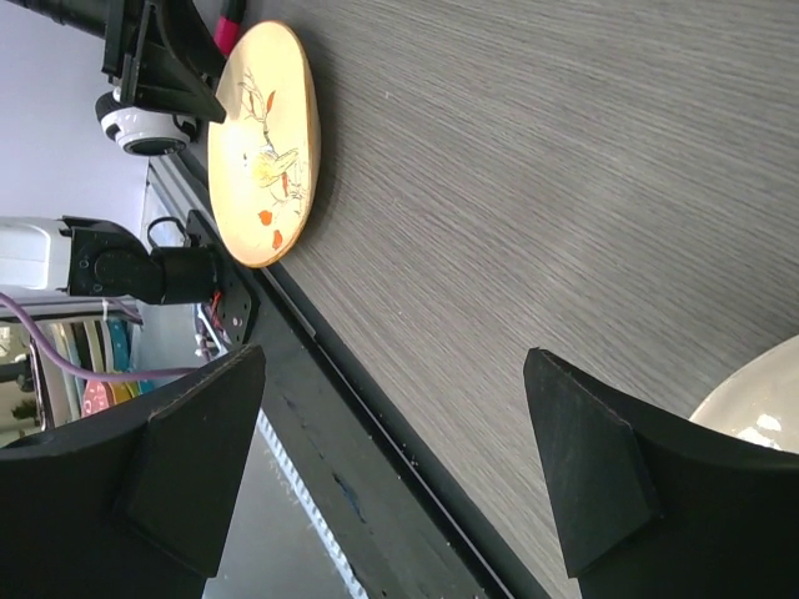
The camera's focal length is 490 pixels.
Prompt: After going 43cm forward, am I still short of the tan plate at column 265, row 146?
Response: Nope

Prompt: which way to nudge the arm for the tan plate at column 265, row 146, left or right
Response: Left

